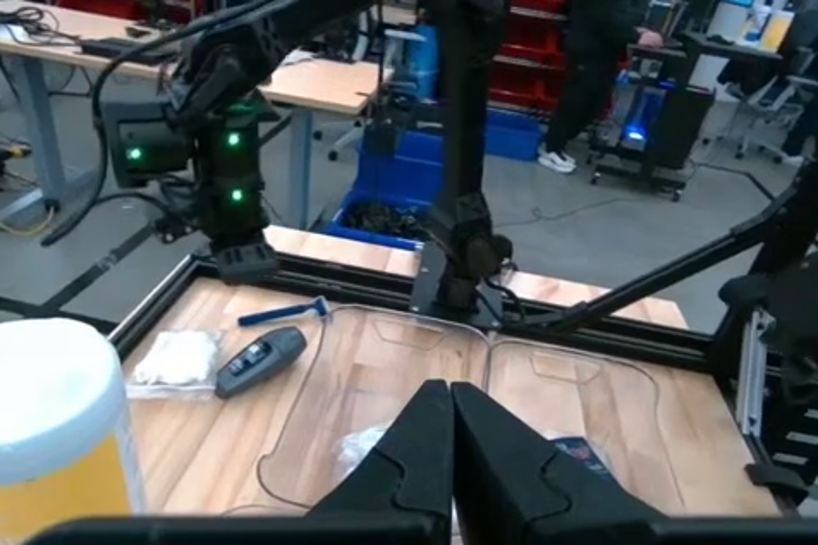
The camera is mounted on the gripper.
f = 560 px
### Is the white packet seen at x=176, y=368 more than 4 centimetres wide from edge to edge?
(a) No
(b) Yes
b

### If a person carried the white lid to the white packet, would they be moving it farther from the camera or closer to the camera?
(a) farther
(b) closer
a

